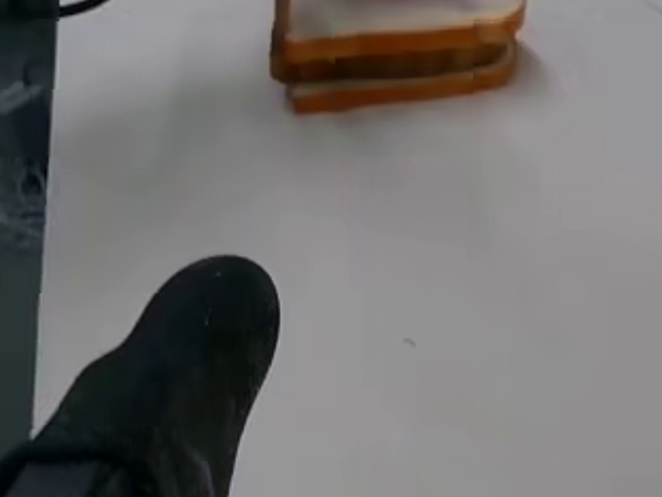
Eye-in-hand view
<question>Report the depth value at the point at (145, 379). Give it in centimeters.</question>
<answer>8.0 cm</answer>
<question>Report the depth value at the darker toasted slice at pixel (402, 71). Give it in centimeters.</question>
<answer>44.3 cm</answer>
<question>Report the depth value at the point at (230, 149). Give it in centimeters.</question>
<answer>42.1 cm</answer>
